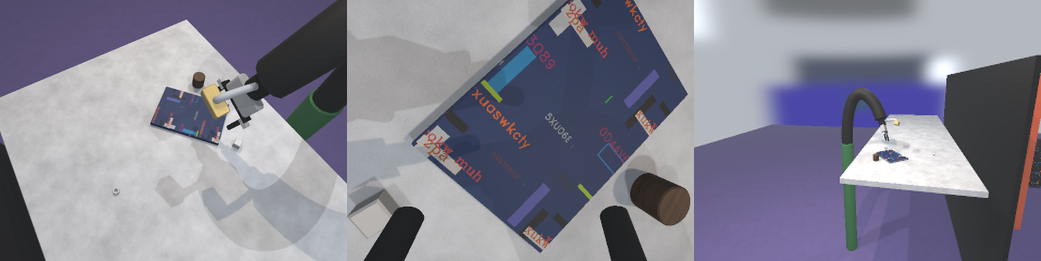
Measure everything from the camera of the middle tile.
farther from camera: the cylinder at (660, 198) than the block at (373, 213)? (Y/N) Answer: Y
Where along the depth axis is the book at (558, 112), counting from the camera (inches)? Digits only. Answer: 7.0
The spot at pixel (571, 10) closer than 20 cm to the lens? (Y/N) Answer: Y
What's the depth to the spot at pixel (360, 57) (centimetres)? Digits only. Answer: 15.3
